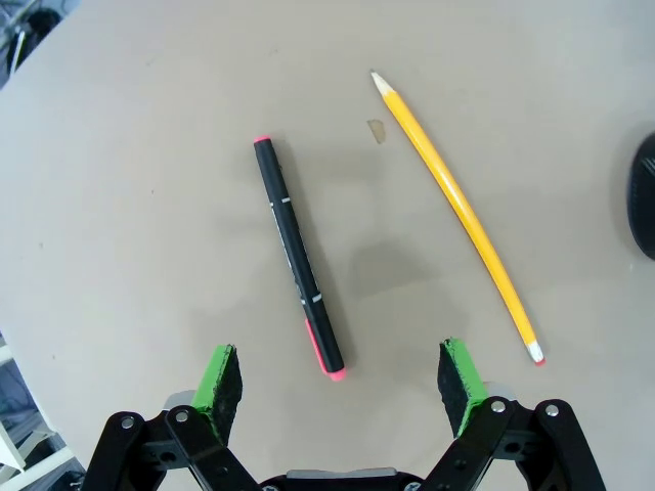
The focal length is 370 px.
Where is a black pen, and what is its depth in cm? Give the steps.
Pixel: (298, 257)
Endpoints: (259, 138), (336, 379)
Span in the image = √((336 − 259)² + (379 − 138)²) = 253 px
Actual span ≈ 13.4 cm
Depth = focal length × actual span / span in the image = 370 × 13.4 / 253 = 19.6 cm
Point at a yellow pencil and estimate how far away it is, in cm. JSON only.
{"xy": [455, 199], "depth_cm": 17.2}
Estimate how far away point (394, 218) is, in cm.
18.3
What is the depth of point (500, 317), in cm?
18.5
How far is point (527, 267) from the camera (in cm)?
17.8
